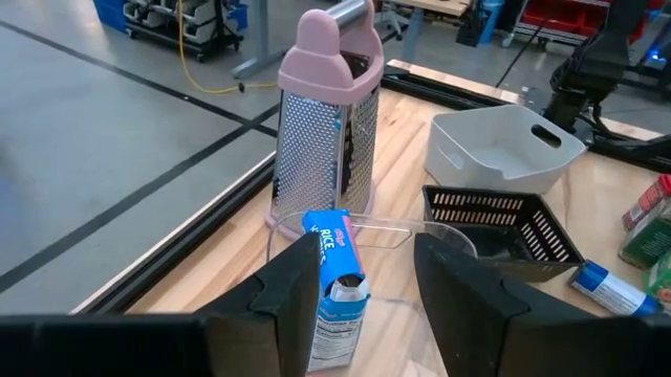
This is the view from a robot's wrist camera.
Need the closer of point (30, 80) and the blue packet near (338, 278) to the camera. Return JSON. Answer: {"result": "blue packet near (338, 278)"}
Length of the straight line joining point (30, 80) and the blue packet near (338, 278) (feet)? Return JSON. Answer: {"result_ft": 10.0}
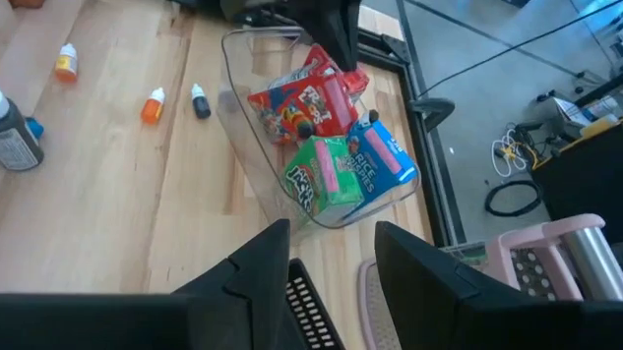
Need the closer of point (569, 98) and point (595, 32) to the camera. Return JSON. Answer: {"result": "point (569, 98)"}
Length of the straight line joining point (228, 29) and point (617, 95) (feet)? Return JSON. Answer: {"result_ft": 10.9}
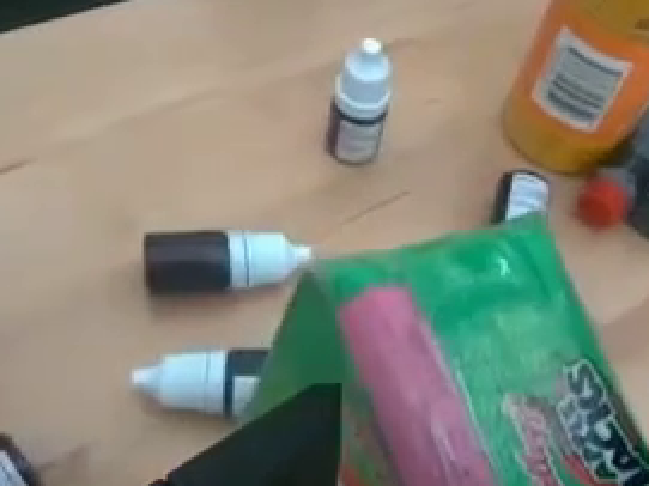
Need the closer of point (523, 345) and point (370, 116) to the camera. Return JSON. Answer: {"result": "point (523, 345)"}
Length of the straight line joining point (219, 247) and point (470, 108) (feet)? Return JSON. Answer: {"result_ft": 0.4}
